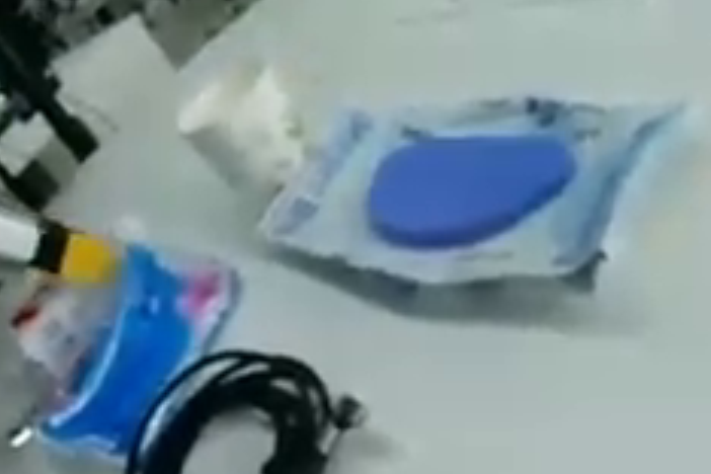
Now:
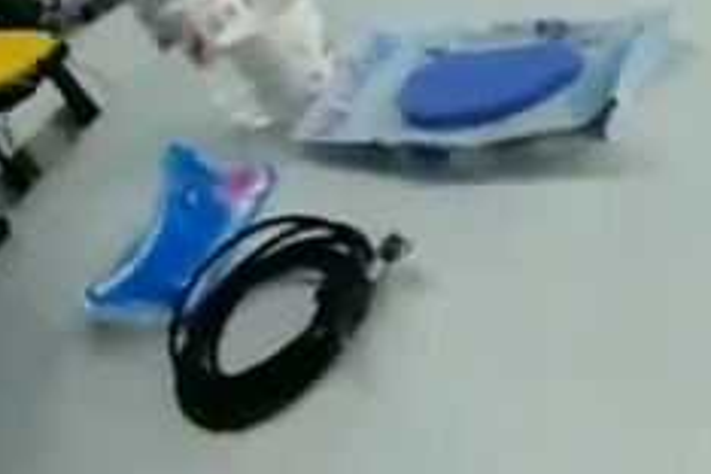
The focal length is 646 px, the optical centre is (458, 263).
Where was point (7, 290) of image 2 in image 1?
out of view
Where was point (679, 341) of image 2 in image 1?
out of view
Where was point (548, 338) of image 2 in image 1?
out of view
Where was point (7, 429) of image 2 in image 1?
out of view
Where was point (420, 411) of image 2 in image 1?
out of view
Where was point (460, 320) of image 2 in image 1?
out of view
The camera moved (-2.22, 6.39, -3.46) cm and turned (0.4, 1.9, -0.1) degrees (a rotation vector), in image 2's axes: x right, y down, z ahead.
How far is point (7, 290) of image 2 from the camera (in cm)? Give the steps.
In image 1: out of view, so can't triangulate
Depth ≈ 49.9 cm
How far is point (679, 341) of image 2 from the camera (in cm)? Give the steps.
In image 1: out of view, so can't triangulate
Depth ≈ 19.4 cm
